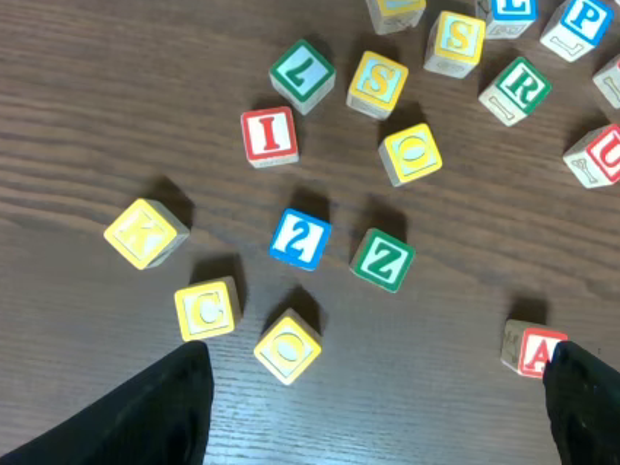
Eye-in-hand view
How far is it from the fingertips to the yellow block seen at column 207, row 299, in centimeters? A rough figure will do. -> 20 centimeters
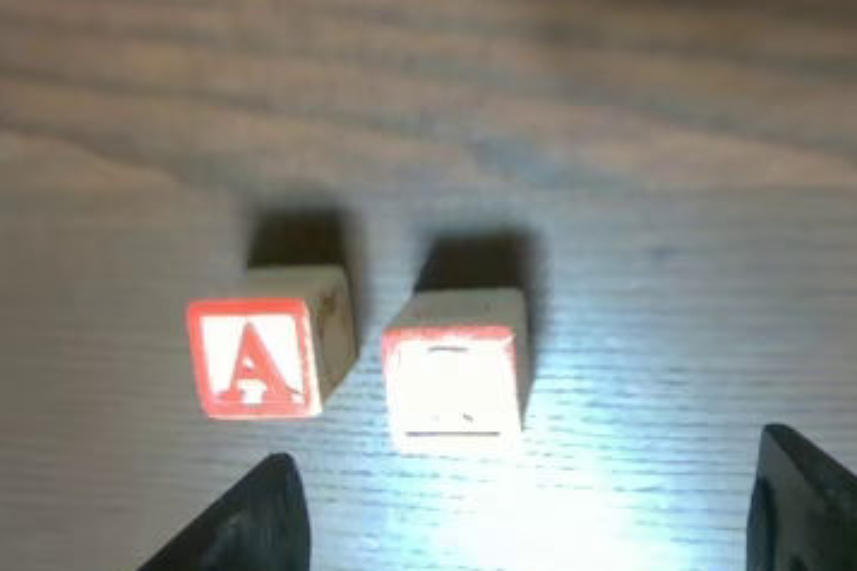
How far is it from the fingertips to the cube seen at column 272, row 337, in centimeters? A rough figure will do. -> 10 centimeters
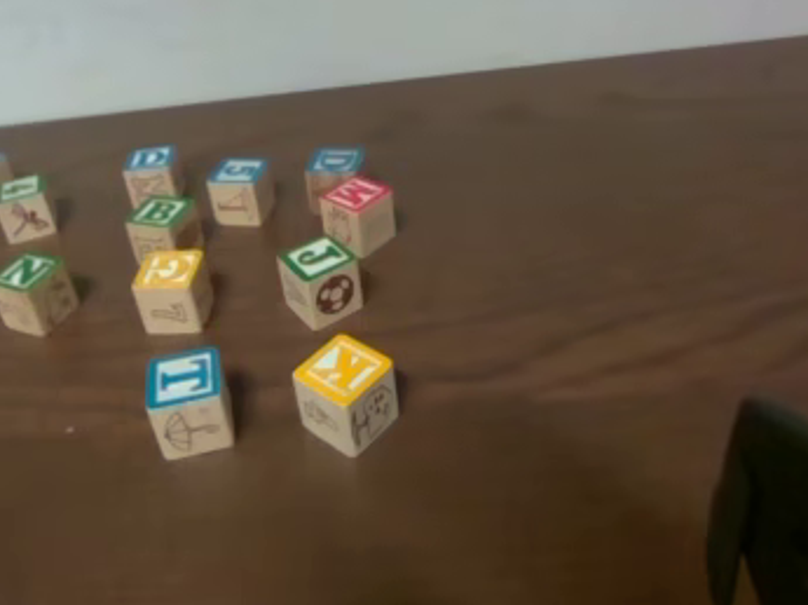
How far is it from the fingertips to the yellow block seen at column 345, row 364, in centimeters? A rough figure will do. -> 21 centimeters
